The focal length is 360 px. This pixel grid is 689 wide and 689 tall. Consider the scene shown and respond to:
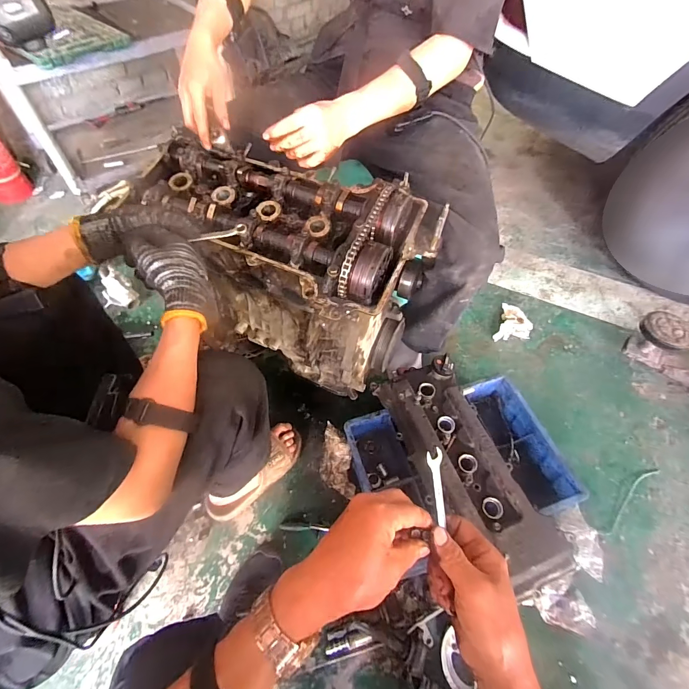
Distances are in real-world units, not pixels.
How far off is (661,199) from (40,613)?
5.487ft

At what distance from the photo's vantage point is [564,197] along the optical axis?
139.8 centimetres

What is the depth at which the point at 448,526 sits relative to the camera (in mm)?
359

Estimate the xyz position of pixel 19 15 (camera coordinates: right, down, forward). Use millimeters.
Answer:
(-242, -246, 267)

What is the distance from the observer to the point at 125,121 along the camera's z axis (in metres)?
1.456

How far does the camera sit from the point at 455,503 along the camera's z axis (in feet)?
2.158

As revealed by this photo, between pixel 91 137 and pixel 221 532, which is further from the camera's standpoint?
pixel 91 137

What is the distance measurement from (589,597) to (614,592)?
63 millimetres

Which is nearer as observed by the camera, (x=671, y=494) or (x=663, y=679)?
(x=663, y=679)

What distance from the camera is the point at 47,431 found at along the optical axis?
0.910ft

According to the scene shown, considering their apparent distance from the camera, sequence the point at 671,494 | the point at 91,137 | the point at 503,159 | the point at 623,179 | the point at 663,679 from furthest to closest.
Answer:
the point at 503,159 → the point at 91,137 → the point at 623,179 → the point at 671,494 → the point at 663,679

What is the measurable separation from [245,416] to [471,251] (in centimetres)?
45.6

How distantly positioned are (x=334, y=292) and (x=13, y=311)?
18.58 inches

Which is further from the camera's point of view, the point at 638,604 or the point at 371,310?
the point at 638,604

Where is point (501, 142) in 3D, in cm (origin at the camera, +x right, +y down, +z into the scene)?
(68.9, -89.1, 157.3)

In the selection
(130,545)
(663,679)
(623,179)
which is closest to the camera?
(130,545)

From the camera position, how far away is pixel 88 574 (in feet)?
1.420

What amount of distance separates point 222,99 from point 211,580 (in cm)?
88.5

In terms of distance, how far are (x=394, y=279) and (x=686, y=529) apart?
3.012 ft

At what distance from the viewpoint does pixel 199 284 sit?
1.476 feet

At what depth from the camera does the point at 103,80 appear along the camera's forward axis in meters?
1.522

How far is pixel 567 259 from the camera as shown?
1282 mm

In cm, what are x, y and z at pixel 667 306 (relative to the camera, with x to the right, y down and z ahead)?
(106.1, -12.6, 117.3)
